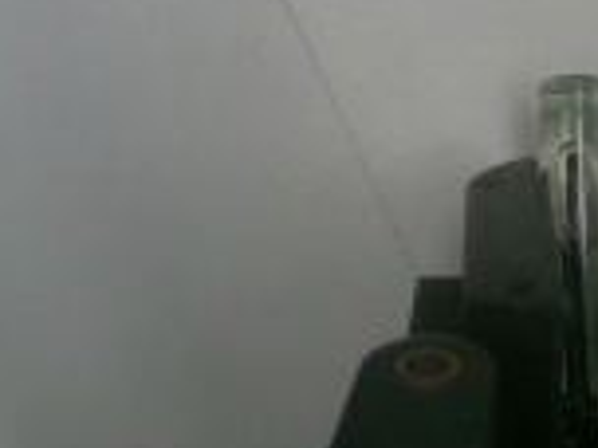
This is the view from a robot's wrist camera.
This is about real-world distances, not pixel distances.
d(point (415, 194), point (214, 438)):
42 mm
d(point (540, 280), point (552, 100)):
34 mm
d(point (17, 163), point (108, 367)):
33 mm
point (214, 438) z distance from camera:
120 mm
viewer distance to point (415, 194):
118 mm
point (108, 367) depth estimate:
126 mm
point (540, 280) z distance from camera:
76 mm
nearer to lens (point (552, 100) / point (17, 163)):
point (552, 100)
